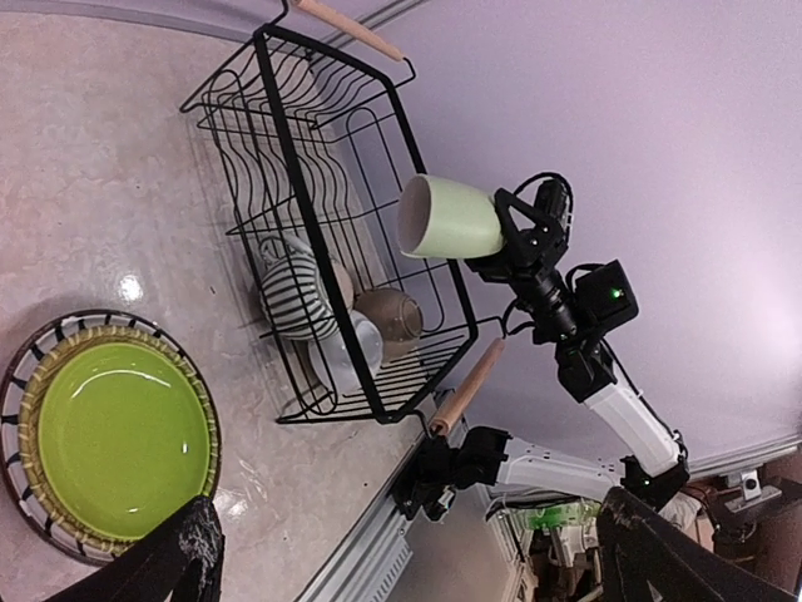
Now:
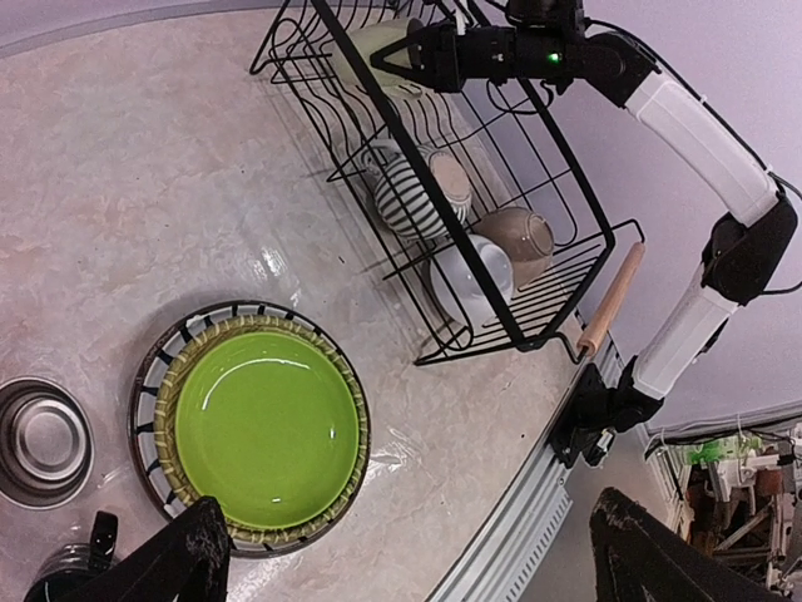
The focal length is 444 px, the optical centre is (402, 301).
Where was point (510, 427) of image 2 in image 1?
[354, 474]
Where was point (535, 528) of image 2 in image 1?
[375, 574]
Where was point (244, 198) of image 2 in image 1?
[135, 213]
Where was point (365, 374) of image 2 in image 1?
[220, 403]
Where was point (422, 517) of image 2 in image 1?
[265, 549]
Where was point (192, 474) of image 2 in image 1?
[50, 472]
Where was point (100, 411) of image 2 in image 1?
out of view
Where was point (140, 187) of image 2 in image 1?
[43, 179]
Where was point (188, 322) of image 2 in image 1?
[63, 322]
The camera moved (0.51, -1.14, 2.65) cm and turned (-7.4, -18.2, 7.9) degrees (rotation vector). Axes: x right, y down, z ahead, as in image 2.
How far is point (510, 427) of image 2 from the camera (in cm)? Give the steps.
Same point in image 1: (354, 474)
Lens distortion: too large to triangulate
Depth ≈ 55.3 cm
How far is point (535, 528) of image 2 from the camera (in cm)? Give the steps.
Same point in image 1: (375, 574)
Lens distortion: too large to triangulate
Depth ≈ 52.9 cm
